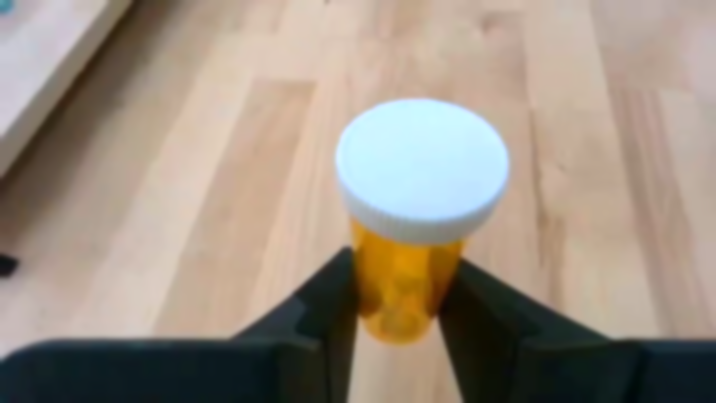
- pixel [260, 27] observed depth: 291 millimeters
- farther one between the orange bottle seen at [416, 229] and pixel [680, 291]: pixel [680, 291]
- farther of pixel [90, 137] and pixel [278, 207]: pixel [90, 137]
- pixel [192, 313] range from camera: 183 millimeters
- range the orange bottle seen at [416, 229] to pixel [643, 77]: 256 millimeters
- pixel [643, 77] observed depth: 224 millimeters
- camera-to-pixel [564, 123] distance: 214 millimeters
